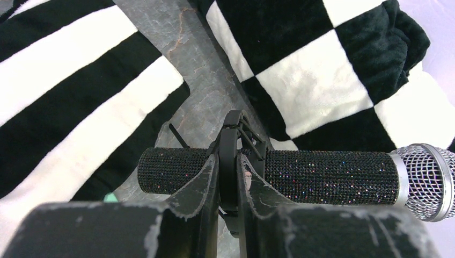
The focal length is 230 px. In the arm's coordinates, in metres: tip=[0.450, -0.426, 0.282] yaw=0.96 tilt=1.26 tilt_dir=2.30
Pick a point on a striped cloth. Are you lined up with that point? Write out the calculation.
Striped cloth: at (94, 90)
Spot straight below the gripper: (126, 183)
Error right in the image ~ -0.066 m
Error up in the image ~ 0.121 m
Image right, in the arm's axes = (cos(yaw), sin(yaw)) = (cos(0.96), sin(0.96)) = (0.574, 0.819)
Image up, in the arm's axes = (-sin(yaw), cos(yaw)) = (-0.819, 0.574)
Move = error right * image right + error up * image up = -0.066 * (0.574, 0.819) + 0.121 * (-0.819, 0.574) = (-0.137, 0.015) m
Target = tip + move = (0.450, -0.426) + (-0.137, 0.015) = (0.313, -0.411) m
Length of the move = sqrt((-0.137)**2 + 0.015**2) = 0.138 m
Lined up (within 0.02 m)? 0.138 >= 0.02, so no
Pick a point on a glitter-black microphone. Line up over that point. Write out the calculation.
Glitter-black microphone: at (402, 177)
Spot straight below the gripper: (126, 183)
Error right in the image ~ 0.087 m
Error up in the image ~ -0.012 m (measured parallel to the ground, though from here the point appears above the landing spot)
Image right, in the arm's axes = (cos(yaw), sin(yaw)) = (cos(0.96), sin(0.96)) = (0.574, 0.819)
Image up, in the arm's axes = (-sin(yaw), cos(yaw)) = (-0.819, 0.574)
Move = error right * image right + error up * image up = 0.087 * (0.574, 0.819) + (-0.012) * (-0.819, 0.574) = (0.060, 0.064) m
Target = tip + move = (0.450, -0.426) + (0.060, 0.064) = (0.510, -0.362) m
Length of the move = sqrt(0.060**2 + 0.064**2) = 0.088 m
Lined up to begin with (within 0.02 m)? 0.088 >= 0.02, so no
